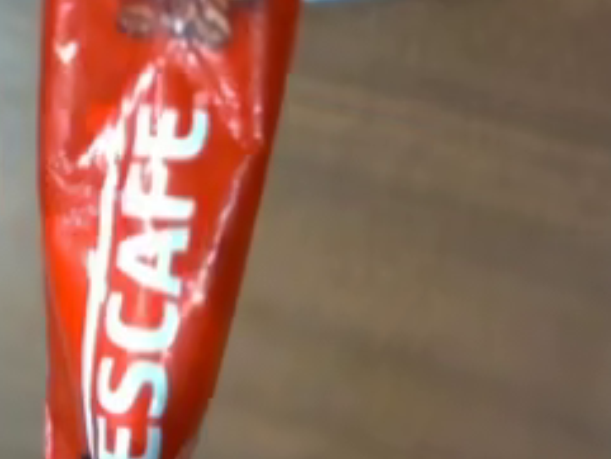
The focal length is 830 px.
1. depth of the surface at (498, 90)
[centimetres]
I'd estimate 34.0 centimetres.
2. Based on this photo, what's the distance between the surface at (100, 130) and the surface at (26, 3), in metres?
They're about 0.297 metres apart.
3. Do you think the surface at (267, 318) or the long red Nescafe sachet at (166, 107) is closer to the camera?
Pretty sure it's the long red Nescafe sachet at (166, 107).
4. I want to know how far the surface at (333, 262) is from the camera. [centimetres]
Estimated at 33.7 centimetres.
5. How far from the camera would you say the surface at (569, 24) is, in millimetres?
Looks like 341 millimetres.
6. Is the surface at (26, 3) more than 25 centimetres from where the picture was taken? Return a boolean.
true
